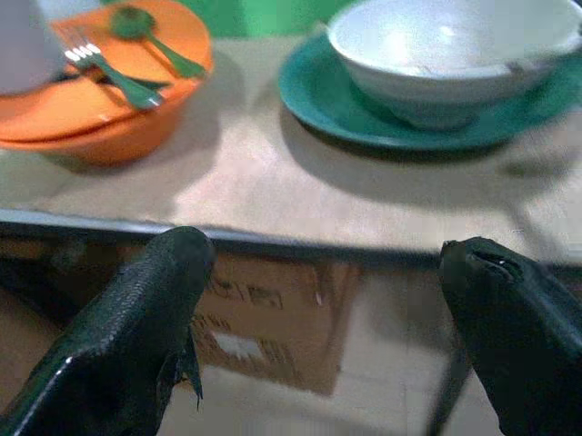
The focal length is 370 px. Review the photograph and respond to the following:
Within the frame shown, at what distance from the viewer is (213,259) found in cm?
10.2

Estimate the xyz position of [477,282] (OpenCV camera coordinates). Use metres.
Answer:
(0.040, 0.014, 0.080)

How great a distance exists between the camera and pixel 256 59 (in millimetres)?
399

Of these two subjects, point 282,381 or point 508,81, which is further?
point 282,381

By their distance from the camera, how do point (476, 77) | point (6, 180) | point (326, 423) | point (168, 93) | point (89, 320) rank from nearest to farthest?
point (89, 320)
point (476, 77)
point (168, 93)
point (6, 180)
point (326, 423)

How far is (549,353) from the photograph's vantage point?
0.062 meters

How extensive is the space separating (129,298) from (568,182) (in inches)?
9.93

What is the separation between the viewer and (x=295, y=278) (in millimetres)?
470

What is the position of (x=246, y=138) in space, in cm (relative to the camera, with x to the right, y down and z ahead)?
(-3.8, -6.6, 29.9)

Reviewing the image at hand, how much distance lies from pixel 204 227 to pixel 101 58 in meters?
0.188

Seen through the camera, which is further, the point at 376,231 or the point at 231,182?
the point at 231,182

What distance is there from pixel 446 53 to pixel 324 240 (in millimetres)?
197

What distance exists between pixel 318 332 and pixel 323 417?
0.294 metres

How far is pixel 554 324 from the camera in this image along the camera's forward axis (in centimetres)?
6.1

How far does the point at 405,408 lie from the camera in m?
0.770

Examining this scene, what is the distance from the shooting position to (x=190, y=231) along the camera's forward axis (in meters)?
0.092

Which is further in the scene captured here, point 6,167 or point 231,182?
point 6,167

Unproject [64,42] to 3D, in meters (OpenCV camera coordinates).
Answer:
(-0.200, -0.155, 0.317)

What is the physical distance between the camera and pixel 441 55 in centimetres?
29.7

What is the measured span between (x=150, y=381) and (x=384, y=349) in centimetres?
84.8

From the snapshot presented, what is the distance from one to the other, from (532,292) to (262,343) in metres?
0.682

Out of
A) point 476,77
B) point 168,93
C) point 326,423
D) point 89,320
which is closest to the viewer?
point 89,320

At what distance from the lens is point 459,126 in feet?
0.794
